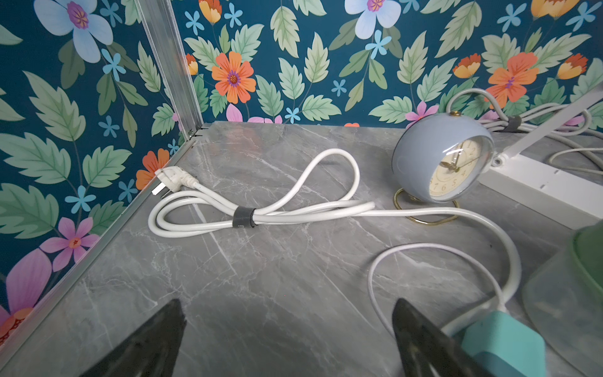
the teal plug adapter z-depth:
4.8 inches.
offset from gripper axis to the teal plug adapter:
4.9 inches to the right and 1.7 inches down.
